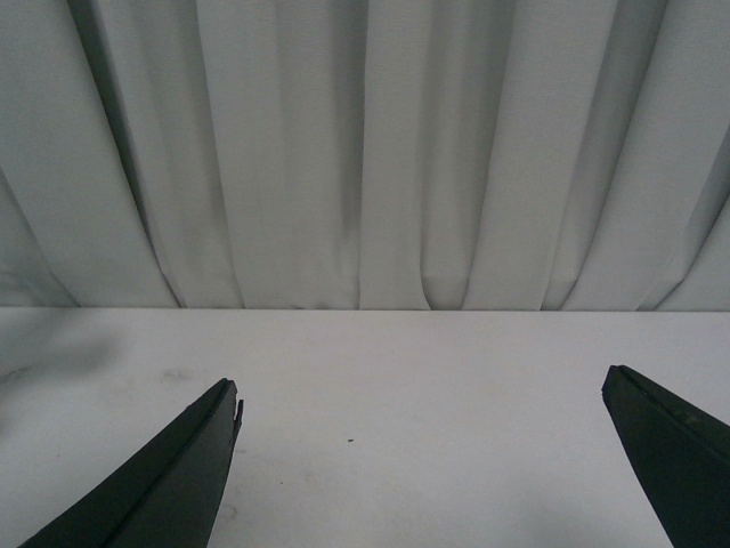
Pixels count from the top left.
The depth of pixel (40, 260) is 54.5 centimeters.
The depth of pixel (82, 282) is 56.3 centimeters.
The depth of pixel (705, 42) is 37.8 centimeters.
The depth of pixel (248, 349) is 51.9 centimeters.
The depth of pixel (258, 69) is 39.7 centimeters.
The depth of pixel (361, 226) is 49.9 centimeters.
